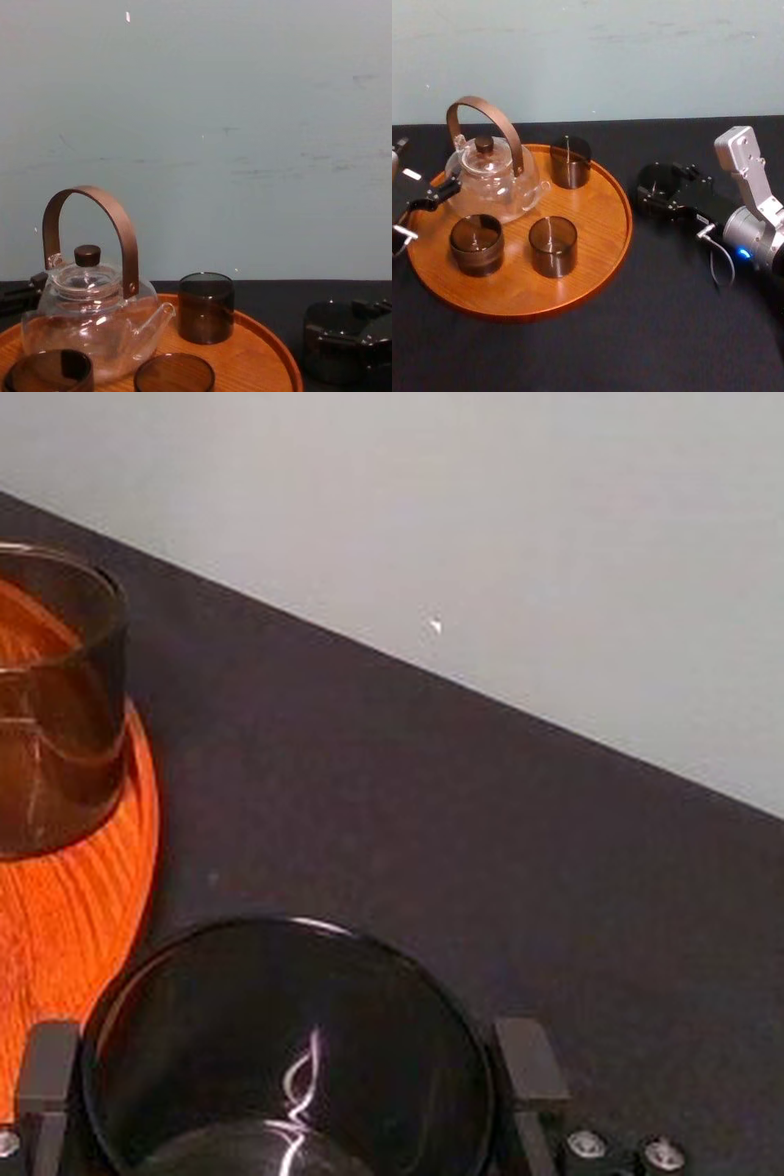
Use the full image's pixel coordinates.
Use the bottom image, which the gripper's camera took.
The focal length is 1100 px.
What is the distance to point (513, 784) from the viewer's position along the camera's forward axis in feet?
1.155

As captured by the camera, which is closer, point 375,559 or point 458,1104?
point 458,1104

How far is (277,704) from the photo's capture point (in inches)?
14.48

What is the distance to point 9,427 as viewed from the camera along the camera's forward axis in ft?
1.498

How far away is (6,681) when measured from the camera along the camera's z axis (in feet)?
0.808

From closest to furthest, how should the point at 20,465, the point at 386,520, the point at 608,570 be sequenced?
1. the point at 608,570
2. the point at 386,520
3. the point at 20,465

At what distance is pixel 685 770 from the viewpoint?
14.70 inches

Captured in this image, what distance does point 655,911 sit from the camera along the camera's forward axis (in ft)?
1.030

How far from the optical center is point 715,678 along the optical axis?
1.168ft

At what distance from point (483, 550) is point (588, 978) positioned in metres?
0.155

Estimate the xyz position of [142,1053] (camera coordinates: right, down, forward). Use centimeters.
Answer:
(-4.4, 4.7, 19.0)

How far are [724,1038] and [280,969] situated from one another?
0.130 meters

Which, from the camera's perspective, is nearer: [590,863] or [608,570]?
[590,863]

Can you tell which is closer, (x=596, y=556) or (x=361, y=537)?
(x=596, y=556)

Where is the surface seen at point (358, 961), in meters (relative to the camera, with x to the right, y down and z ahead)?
(-0.006, 0.032, 0.198)

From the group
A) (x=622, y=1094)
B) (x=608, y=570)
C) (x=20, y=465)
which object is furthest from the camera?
(x=20, y=465)

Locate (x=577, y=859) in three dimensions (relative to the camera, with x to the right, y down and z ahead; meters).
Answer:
(0.053, 0.021, 0.327)

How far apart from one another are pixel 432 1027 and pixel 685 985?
0.121 metres

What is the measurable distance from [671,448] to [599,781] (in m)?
0.104

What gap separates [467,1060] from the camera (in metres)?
0.185

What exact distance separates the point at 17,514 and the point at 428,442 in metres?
0.199

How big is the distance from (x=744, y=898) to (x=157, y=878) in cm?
16.6

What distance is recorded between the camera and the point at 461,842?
324 mm
